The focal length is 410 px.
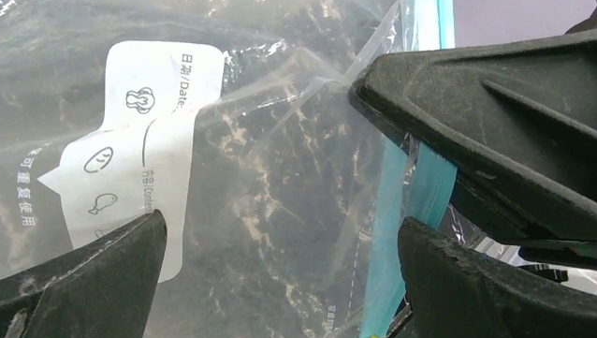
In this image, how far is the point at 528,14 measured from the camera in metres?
0.69

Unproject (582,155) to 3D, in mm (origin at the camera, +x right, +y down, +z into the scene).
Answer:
(84, -4, 121)

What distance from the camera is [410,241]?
0.13 meters

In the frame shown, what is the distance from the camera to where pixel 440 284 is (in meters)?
0.11

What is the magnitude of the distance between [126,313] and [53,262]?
28 millimetres

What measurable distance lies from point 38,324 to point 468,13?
32.62 inches

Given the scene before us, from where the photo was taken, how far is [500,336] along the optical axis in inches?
3.05

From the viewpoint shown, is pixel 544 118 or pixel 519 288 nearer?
pixel 519 288

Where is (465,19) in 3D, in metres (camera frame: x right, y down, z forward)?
(0.308, -0.277, 0.757)

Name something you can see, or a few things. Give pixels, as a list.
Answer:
- white label (143, 161)

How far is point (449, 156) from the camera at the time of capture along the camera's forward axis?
119 mm

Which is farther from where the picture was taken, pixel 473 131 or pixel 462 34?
pixel 462 34

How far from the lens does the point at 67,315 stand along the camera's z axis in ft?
0.27

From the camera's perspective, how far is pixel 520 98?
0.12 metres

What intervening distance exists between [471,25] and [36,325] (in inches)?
32.55

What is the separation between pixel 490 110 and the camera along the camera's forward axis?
4.68 inches

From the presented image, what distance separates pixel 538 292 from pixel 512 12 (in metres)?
0.76
